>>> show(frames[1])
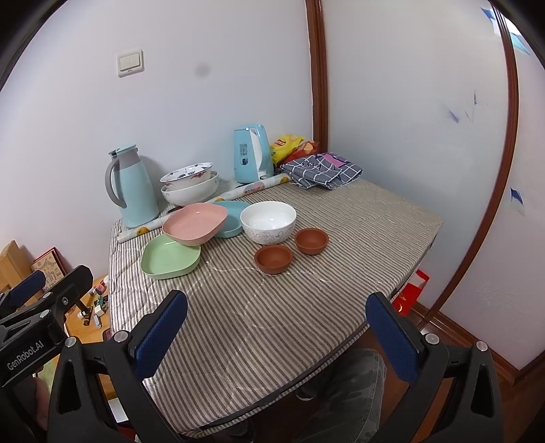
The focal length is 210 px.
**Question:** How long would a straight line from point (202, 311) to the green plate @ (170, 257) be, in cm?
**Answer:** 17.5

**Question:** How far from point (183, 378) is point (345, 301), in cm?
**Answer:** 28.9

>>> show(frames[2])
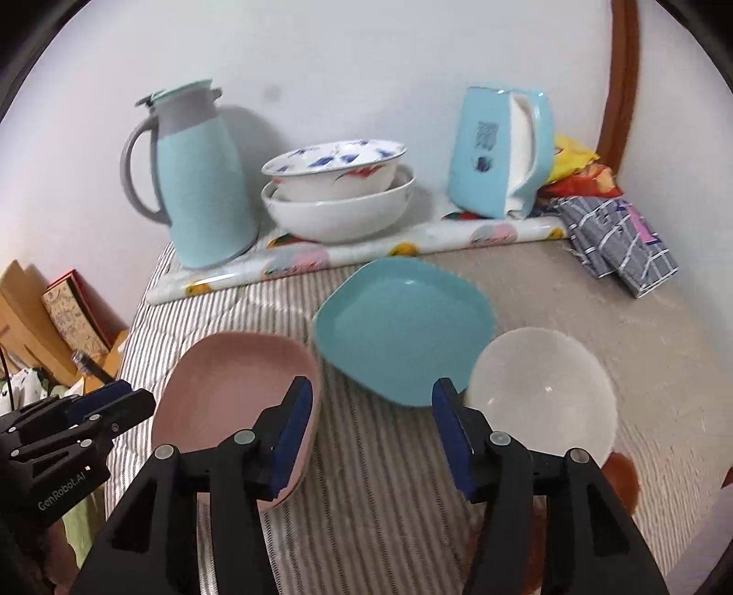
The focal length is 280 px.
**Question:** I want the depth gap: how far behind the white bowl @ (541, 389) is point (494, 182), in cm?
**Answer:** 14.1

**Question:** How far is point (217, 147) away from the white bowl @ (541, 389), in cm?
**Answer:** 40.8

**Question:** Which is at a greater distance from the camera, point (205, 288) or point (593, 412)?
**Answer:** point (205, 288)

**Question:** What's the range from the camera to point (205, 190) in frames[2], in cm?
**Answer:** 26.2

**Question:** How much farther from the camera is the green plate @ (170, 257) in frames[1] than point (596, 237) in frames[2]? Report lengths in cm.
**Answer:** 13.8

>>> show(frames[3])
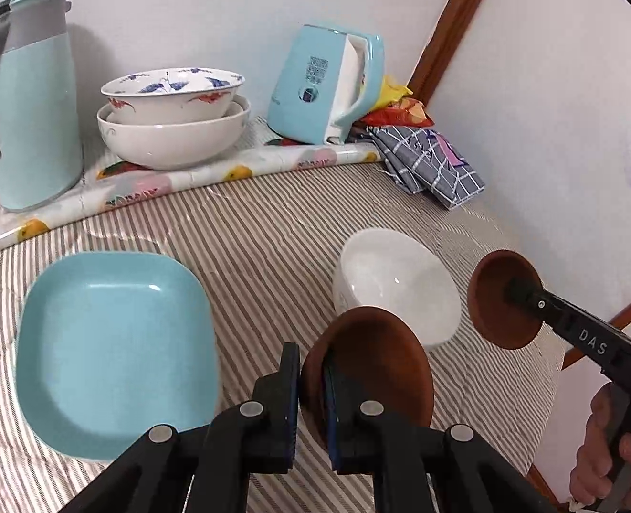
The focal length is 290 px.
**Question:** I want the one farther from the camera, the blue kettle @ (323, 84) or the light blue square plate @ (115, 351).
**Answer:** blue kettle

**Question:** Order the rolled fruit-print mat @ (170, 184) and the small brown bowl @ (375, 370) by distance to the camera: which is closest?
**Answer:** small brown bowl

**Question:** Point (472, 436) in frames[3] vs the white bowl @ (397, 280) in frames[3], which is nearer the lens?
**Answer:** point (472, 436) in frames[3]

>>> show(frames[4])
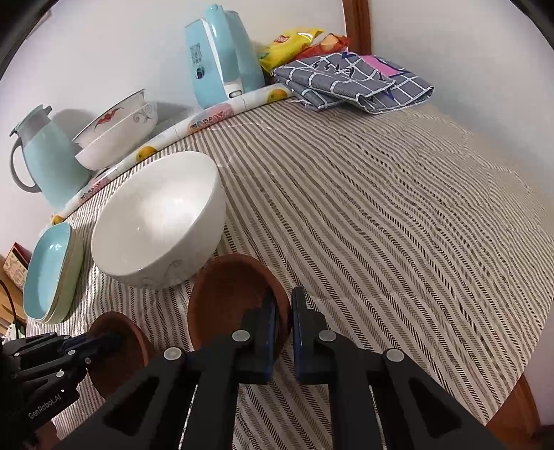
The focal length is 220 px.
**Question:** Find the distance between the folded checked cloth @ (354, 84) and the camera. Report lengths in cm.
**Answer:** 27.3

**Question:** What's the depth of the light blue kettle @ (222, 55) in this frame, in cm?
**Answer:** 25.5

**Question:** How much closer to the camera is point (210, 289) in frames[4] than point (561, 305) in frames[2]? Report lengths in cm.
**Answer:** 15.3

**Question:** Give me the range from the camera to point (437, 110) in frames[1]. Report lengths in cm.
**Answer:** 48.0

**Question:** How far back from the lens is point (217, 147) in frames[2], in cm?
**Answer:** 24.8

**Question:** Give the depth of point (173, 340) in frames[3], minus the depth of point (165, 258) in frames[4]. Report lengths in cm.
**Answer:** 7.1

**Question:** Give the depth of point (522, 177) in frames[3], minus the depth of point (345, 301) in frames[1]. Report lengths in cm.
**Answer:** 25.8

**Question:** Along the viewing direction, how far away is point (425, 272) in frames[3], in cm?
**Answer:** 27.7

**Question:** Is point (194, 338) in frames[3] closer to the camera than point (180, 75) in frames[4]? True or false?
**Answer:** True

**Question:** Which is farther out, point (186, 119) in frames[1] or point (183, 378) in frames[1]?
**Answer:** point (186, 119) in frames[1]

